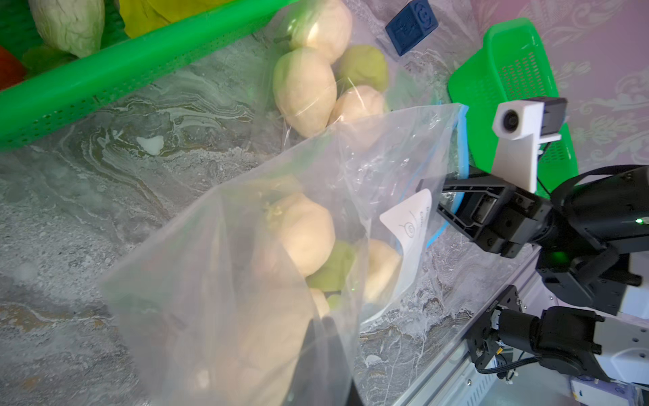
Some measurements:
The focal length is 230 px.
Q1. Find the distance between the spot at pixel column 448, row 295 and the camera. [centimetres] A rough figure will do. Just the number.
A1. 32

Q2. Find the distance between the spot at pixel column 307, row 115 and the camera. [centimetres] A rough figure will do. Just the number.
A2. 18

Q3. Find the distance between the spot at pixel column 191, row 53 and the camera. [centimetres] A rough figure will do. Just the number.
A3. 15

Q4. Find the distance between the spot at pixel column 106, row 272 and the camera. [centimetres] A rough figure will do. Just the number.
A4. 15

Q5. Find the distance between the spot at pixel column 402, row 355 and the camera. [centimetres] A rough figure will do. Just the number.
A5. 28

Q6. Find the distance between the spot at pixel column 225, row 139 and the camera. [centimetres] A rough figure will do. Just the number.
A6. 17

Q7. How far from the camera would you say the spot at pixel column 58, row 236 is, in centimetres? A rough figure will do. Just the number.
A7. 14

